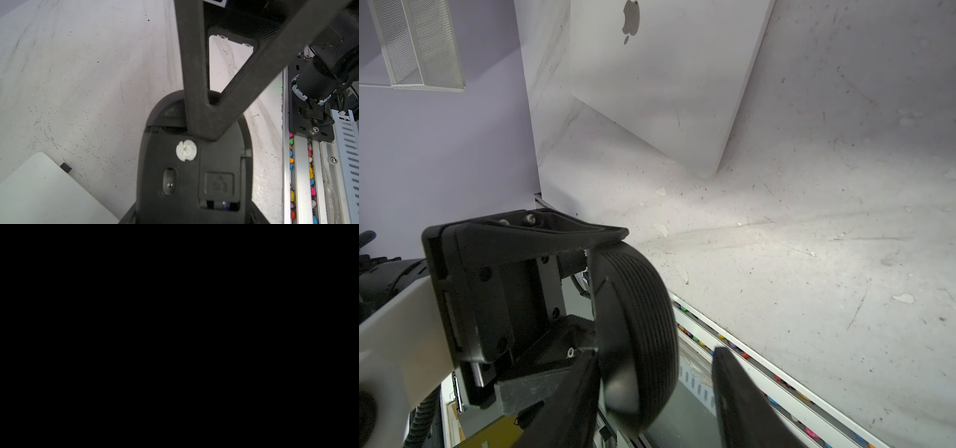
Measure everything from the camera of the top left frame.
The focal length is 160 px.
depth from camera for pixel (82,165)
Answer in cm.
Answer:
25 cm
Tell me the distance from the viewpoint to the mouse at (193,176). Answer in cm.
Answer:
7 cm
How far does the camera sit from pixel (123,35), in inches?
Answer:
16 in
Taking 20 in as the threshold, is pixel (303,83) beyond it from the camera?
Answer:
nope
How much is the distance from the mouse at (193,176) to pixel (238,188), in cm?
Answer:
2 cm
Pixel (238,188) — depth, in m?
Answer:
0.07 m
